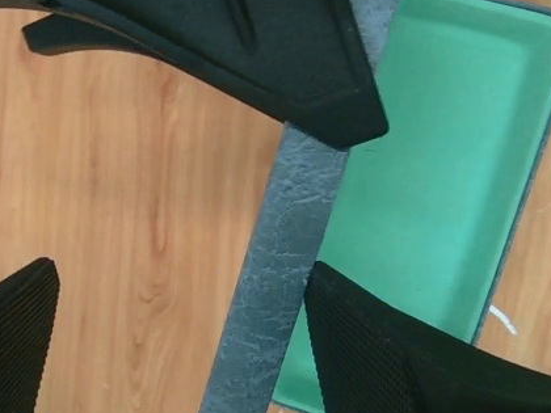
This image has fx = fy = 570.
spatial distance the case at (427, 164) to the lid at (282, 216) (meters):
0.099
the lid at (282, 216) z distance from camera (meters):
0.142
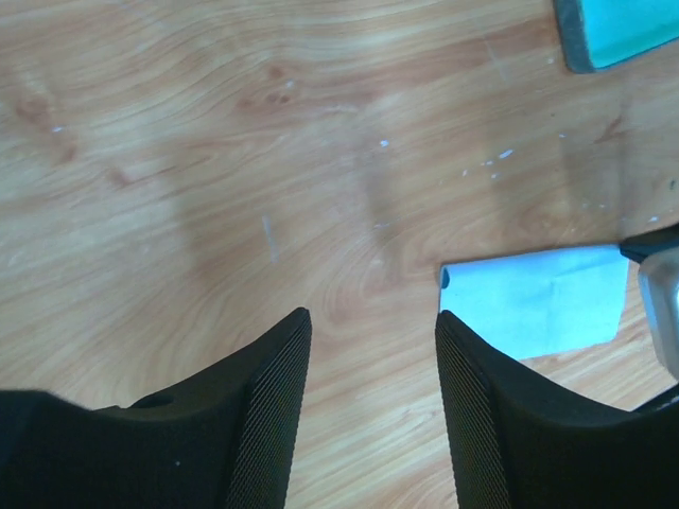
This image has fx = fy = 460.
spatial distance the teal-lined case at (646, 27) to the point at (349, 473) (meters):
0.303
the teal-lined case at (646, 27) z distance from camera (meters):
0.245
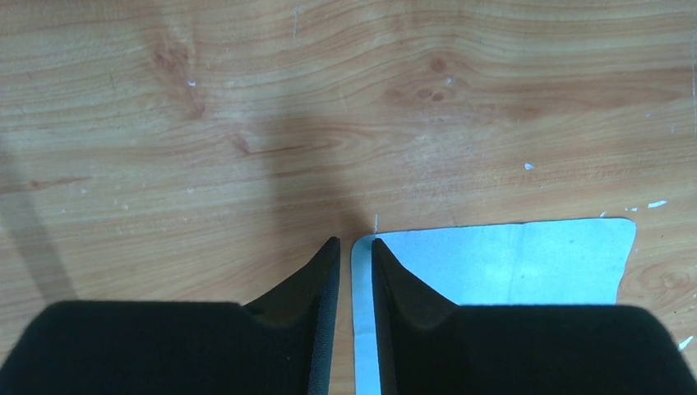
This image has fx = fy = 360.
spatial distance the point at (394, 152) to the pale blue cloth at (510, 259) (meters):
0.077
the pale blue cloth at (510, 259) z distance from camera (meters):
0.165
